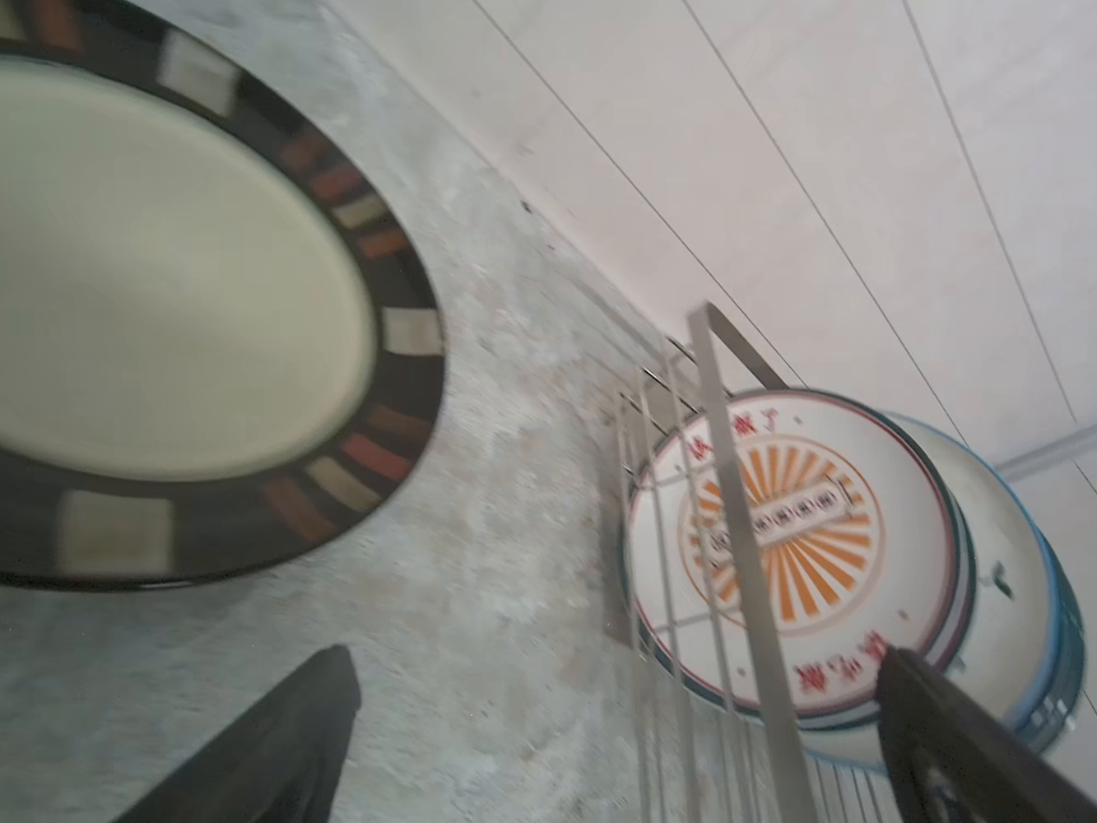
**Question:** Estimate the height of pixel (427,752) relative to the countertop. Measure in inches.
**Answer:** 0.0

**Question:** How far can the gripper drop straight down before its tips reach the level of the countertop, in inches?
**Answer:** 5.5

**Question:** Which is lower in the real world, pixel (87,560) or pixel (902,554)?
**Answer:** pixel (87,560)

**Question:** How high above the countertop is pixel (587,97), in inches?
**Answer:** 3.4

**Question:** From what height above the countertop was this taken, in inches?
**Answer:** 8.2

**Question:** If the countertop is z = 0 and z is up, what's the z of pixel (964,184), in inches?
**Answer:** 12.4

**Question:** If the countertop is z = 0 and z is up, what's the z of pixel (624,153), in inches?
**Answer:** 3.2

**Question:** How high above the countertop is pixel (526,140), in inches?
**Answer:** 0.8

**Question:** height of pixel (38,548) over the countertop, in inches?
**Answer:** 1.0

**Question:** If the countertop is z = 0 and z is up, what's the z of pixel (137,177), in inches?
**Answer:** 0.6

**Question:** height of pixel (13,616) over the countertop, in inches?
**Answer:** 0.0

